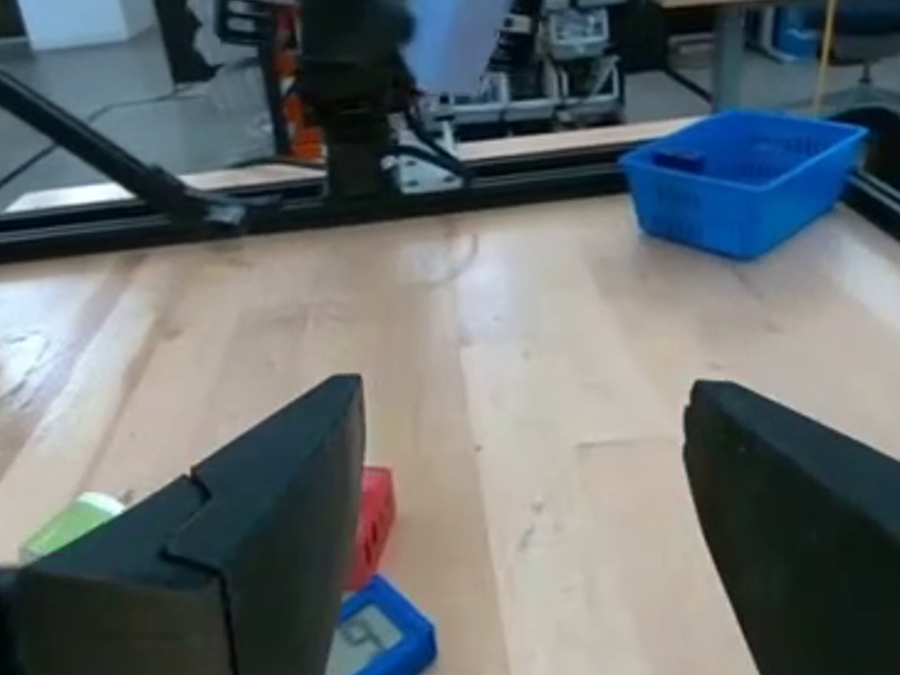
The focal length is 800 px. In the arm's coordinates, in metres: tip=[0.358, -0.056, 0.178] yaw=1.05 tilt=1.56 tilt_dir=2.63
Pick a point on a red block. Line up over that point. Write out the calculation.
Red block: pixel (377, 535)
Going straight down, the gripper lands: below the image
Gap right in the image ≈ -0.052 m
Gap up in the image ≈ 0.165 m
Image right, in the arm's axes = (cos(yaw), sin(yaw)) = (cos(1.05), sin(1.05)) = (0.498, 0.867)
Image up, in the arm's axes = (-sin(yaw), cos(yaw)) = (-0.867, 0.498)
Move = gap right · image right + gap up · image up = -0.052 · (0.498, 0.867) + 0.165 · (-0.867, 0.498) = (-0.169, 0.037) m
Goal = tip + move = (0.358, -0.056) + (-0.169, 0.037) = (0.189, -0.019) m
Distance to move = √((-0.169)² + 0.037²) = 0.173 m
Lined up already (within 0.02 m)? 0.173 ≥ 0.02, so no
